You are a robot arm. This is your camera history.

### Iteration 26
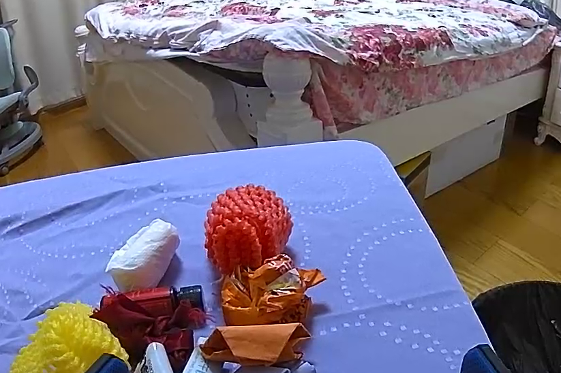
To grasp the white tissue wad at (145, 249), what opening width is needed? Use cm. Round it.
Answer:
4
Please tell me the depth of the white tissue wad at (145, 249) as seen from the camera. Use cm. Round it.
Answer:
28

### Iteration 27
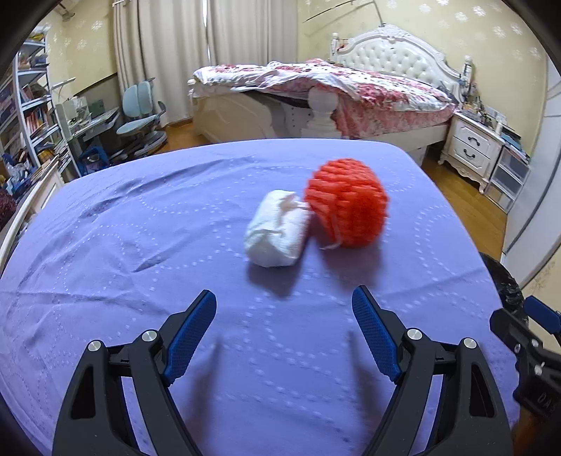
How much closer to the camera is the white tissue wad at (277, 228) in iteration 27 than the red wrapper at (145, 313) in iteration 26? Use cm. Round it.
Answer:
11
